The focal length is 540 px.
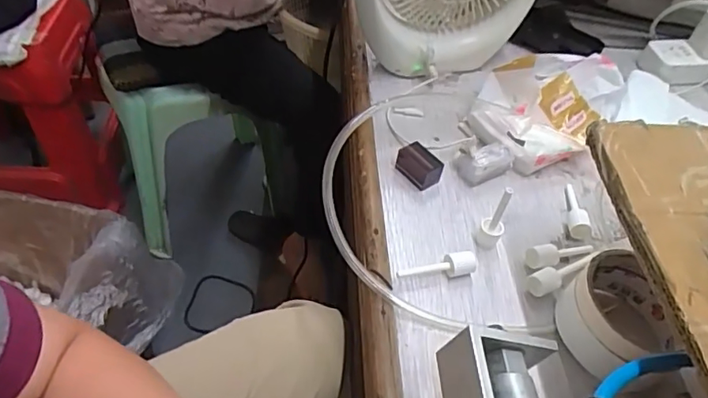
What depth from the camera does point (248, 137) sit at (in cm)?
156.2

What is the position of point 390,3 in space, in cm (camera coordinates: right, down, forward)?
(3.8, -20.4, 55.9)

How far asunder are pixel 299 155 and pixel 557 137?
2.225 ft

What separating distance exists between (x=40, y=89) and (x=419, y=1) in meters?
0.817

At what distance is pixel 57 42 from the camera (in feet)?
3.464

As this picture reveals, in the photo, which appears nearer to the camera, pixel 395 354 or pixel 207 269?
pixel 395 354

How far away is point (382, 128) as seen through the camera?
1.763ft

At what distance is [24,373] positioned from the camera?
277 mm

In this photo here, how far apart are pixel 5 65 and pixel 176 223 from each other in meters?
0.588

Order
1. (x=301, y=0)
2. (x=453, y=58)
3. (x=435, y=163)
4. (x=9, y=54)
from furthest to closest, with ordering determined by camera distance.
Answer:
(x=301, y=0)
(x=9, y=54)
(x=453, y=58)
(x=435, y=163)

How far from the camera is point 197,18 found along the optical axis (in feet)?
2.805

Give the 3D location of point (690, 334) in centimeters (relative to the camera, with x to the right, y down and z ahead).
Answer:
(16.1, 6.5, 25.6)

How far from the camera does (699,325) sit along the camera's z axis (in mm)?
258

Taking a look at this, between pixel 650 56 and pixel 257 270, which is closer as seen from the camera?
pixel 650 56

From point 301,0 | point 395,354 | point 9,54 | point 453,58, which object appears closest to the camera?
point 395,354

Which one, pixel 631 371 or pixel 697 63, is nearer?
pixel 631 371

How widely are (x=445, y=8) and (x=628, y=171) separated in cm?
30.5

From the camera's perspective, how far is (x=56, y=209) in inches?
29.84

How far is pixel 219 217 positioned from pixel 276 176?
329 millimetres

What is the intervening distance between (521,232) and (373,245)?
13.5 centimetres

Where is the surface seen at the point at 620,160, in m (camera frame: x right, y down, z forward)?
(0.169, -0.024, 0.340)

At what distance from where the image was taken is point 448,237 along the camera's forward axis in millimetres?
462

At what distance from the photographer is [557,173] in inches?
20.69
